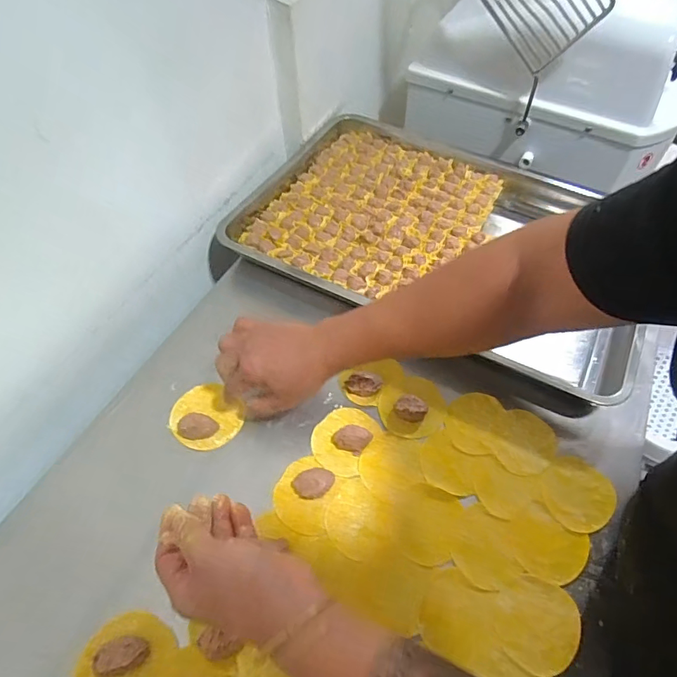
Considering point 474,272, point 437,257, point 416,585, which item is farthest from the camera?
point 437,257

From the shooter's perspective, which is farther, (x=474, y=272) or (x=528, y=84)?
(x=528, y=84)

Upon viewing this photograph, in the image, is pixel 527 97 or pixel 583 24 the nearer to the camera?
pixel 583 24

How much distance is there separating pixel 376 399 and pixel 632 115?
0.704m

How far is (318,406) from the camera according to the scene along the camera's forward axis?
0.575 metres

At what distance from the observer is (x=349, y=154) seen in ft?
2.709

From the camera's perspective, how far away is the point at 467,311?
0.420m

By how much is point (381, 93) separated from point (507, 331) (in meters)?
0.853

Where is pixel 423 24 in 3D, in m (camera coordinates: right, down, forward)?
(0.198, -0.691, 1.050)

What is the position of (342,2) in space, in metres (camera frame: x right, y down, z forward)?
(0.016, -0.598, 0.868)

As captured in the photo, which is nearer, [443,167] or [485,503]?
[485,503]

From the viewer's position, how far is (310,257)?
0.683 m

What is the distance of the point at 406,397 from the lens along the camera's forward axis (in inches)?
22.04

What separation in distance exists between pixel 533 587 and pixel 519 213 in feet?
1.922

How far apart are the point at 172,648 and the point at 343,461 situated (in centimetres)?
23.6

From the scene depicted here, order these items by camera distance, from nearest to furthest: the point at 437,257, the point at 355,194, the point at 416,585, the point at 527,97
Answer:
the point at 416,585 < the point at 437,257 < the point at 355,194 < the point at 527,97

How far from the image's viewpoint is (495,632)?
1.372ft

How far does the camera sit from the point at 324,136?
85.8cm

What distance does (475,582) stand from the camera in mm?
445

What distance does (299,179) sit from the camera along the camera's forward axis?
0.795m

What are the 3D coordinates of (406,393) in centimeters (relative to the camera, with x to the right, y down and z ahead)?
(9.0, 7.1, 57.9)

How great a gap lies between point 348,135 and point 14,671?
91.2 centimetres

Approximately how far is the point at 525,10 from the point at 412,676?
89.9cm
